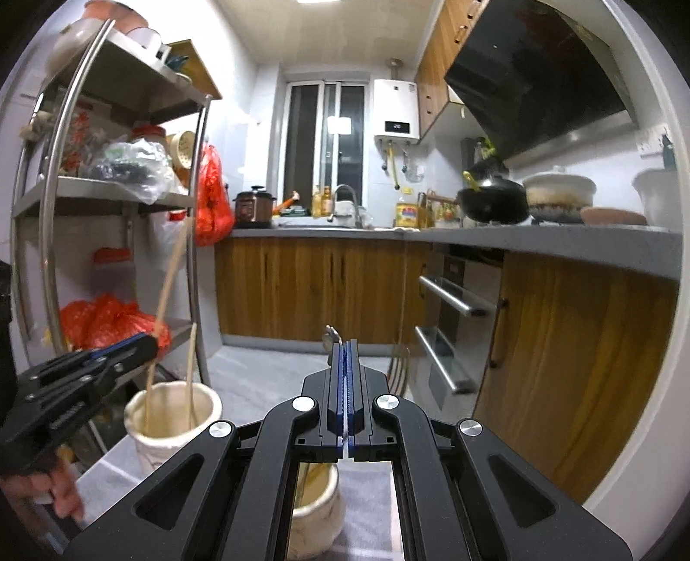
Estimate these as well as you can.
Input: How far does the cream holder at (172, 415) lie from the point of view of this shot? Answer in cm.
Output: 17.3 centimetres
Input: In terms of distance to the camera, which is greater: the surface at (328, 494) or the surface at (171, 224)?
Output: the surface at (171, 224)
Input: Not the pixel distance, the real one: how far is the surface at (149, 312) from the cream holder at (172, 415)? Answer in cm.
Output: 107.1 centimetres
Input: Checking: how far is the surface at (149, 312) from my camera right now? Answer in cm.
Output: 95.8 centimetres
